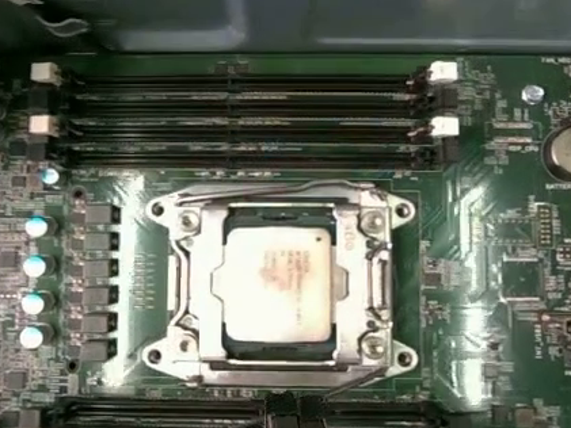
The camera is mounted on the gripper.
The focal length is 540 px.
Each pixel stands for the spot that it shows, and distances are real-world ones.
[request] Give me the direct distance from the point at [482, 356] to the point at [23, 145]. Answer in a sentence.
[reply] The direct distance between the point at [482, 356] and the point at [23, 145] works out to 7.7 in.
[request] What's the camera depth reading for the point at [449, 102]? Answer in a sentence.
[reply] From where the picture was taken, the point at [449, 102] is about 7.7 in away.
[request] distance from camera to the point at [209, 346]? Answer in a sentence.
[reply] The point at [209, 346] has a depth from the camera of 7.7 in.
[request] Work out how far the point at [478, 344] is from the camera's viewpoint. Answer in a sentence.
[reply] In this image, the depth of the point at [478, 344] is roughly 8.1 in.
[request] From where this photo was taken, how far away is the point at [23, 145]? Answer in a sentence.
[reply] The picture puts the point at [23, 145] at a depth of 8.2 in.
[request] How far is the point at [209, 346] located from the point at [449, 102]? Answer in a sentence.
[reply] The actual distance between the point at [209, 346] and the point at [449, 102] is close to 4.9 in.
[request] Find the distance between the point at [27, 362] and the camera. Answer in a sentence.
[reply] The range from the camera to the point at [27, 362] is 7.9 in.
